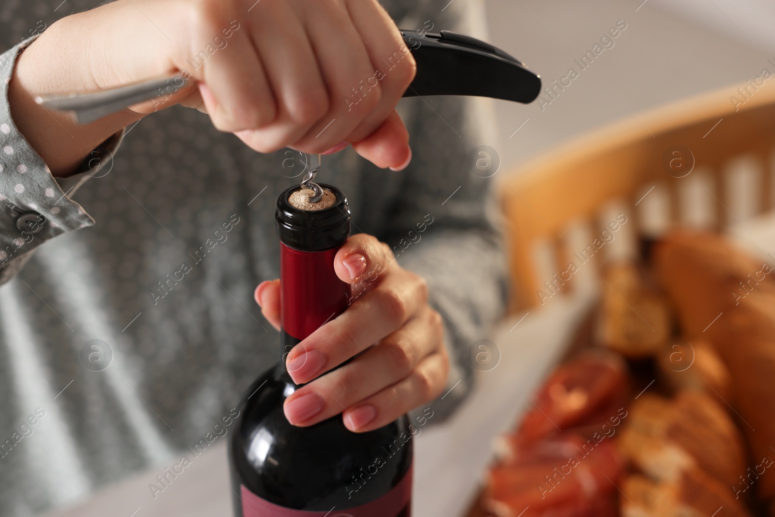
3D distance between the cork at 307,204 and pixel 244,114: 0.055 meters.
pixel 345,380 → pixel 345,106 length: 0.156 meters.
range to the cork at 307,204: 0.367 meters.
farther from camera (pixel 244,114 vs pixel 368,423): Pixel 368,423.
